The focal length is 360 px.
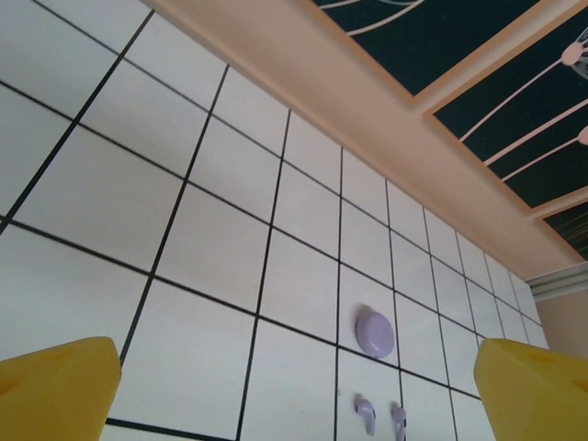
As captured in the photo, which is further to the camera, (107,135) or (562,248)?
(562,248)

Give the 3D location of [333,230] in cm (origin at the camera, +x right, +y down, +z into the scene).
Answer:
(5.2, 0.9, 45.0)

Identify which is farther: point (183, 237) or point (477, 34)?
point (477, 34)

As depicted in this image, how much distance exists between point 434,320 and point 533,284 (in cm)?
51.4

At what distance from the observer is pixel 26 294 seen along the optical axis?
0.739 ft

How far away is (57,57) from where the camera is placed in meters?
0.309

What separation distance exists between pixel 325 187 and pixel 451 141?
0.236 metres

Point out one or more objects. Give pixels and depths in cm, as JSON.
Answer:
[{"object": "lavender case", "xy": [376, 333], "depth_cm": 39.1}]

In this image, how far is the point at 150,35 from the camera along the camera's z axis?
15.40 inches

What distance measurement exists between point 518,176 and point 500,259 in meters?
0.255

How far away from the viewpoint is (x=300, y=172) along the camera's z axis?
0.458m

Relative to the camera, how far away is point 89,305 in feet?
0.804

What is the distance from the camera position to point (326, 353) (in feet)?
1.179

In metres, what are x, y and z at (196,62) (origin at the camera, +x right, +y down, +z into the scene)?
(-0.111, -0.185, 0.419)

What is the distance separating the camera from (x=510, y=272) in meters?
0.776

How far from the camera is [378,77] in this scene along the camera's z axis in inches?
19.35

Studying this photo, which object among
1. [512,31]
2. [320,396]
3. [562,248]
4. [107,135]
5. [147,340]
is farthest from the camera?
[562,248]

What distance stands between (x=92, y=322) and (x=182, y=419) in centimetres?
9.2
